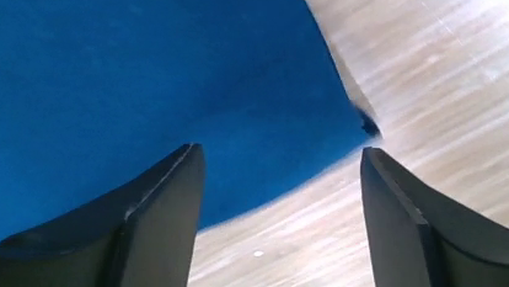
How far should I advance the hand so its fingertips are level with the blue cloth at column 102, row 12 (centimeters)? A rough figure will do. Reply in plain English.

7 centimetres along the approach axis.

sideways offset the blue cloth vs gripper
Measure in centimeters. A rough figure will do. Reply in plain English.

From here, 7 centimetres to the left.

